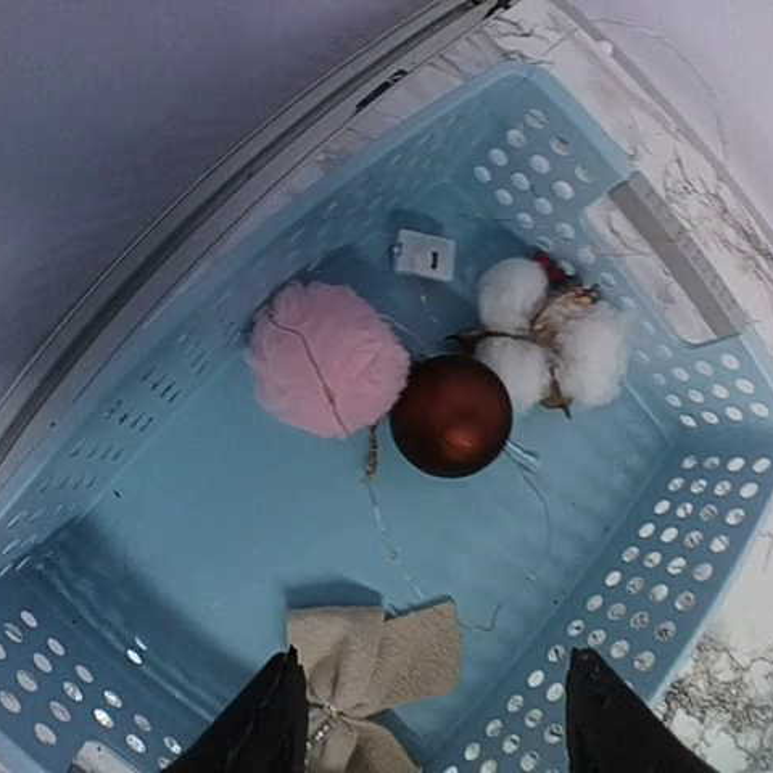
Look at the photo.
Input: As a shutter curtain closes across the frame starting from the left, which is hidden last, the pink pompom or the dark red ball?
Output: The dark red ball.
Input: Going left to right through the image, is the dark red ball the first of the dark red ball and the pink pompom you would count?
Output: No.
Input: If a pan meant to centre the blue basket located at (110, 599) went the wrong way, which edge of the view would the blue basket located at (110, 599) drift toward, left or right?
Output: Left.
